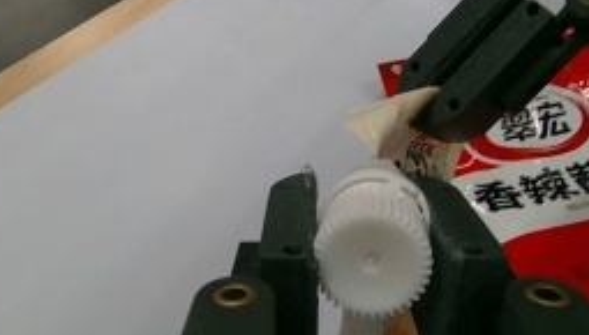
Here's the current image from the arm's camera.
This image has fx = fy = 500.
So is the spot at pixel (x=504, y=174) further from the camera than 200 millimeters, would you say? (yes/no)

Yes

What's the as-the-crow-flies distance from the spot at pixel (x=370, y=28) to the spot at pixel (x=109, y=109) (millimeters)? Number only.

217

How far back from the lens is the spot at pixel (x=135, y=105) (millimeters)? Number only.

385

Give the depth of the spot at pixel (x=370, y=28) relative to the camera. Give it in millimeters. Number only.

416

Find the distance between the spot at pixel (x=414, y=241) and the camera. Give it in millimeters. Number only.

82

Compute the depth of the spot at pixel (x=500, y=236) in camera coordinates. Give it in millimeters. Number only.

251

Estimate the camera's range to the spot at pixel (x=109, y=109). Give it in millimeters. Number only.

386

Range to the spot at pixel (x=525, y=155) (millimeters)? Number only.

293

